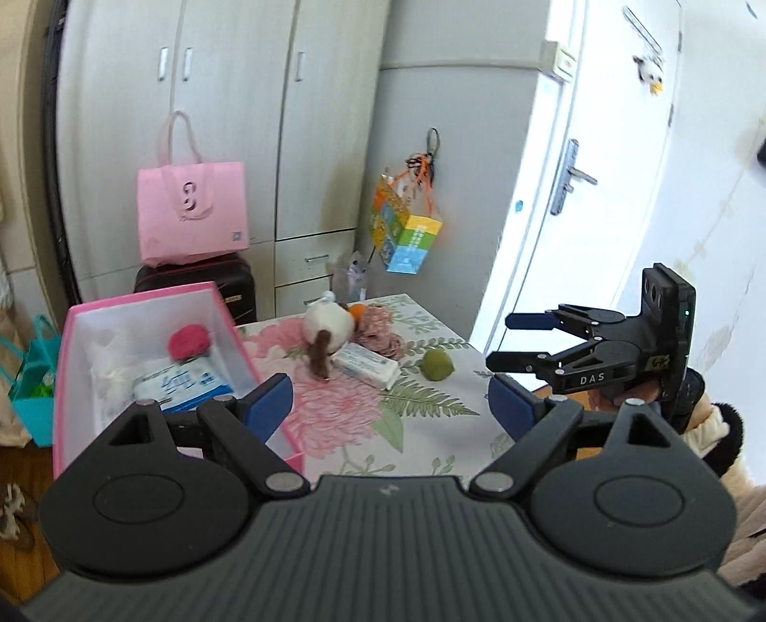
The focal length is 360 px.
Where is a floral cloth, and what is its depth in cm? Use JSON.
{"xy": [424, 426], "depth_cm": 42.5}
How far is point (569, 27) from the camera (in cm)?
60.0
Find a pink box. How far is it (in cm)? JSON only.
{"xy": [150, 316], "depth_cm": 38.3}
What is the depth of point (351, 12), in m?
0.901
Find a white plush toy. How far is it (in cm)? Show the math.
Pixel: (328, 325)
Edges: (303, 322), (343, 344)
Size in the image = sqrt((343 - 303)**2 + (344 - 322)**2) = 46 px
Real size ~ 6.5 cm
Distance = focal length * real size / size in the image = 360 * 6.5 / 46 = 50.9 cm
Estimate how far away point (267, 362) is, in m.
0.474
